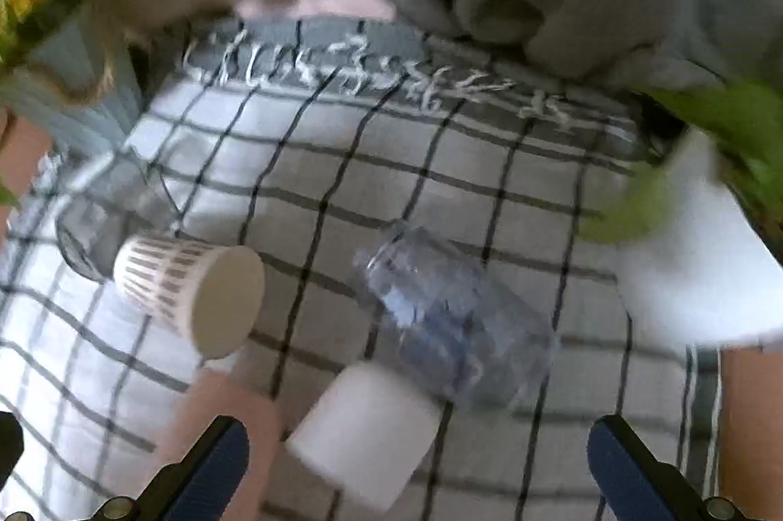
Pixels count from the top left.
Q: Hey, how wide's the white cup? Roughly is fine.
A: 6 cm
